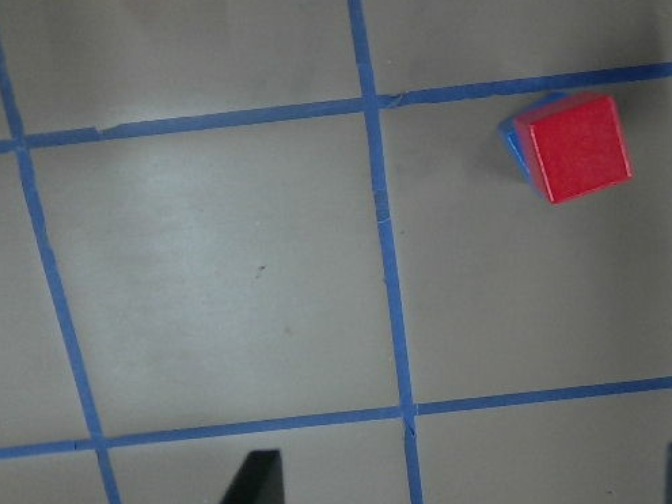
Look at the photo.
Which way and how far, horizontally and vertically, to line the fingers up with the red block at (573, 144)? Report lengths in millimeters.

right by 71, up by 85

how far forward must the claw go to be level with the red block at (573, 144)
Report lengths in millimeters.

204

